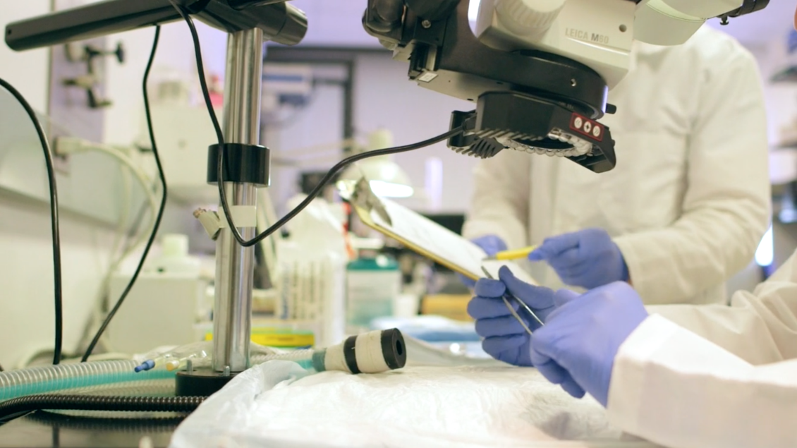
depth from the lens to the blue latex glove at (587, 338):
73.9 centimeters
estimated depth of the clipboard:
113.1 centimeters
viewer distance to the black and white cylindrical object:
88.7 centimeters
